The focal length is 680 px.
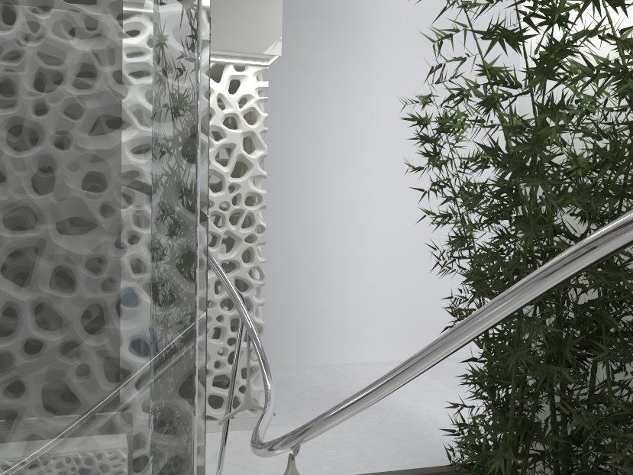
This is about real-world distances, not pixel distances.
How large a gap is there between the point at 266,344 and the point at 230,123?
284 centimetres

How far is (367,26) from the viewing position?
8445 mm

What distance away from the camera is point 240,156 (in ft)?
18.8

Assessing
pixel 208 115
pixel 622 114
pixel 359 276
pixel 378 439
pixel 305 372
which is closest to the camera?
pixel 208 115

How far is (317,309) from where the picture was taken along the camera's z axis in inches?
329

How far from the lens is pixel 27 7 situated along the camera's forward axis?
0.89 metres

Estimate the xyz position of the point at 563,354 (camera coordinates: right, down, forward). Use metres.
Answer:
(1.31, 0.62, 3.62)

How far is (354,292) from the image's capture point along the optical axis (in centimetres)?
852

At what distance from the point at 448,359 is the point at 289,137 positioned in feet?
11.6

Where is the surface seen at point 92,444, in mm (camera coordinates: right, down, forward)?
(-310, 287, 932)

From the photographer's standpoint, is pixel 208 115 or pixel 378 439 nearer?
pixel 208 115

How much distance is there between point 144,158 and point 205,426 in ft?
1.29

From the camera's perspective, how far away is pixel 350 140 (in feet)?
27.6

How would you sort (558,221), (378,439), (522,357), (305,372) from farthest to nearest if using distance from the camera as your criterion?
(305,372)
(378,439)
(558,221)
(522,357)

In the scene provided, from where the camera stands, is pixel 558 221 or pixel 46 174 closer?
pixel 46 174

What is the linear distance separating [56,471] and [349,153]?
302 inches

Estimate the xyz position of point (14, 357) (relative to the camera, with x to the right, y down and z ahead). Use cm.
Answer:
(-40, 16, 90)

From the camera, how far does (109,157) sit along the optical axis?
0.93 metres

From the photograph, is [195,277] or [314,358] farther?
[314,358]

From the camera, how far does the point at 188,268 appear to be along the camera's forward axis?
38.0 inches

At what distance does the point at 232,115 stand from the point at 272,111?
96.4 inches

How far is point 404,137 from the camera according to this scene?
8655mm

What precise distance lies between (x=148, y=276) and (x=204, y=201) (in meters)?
0.13
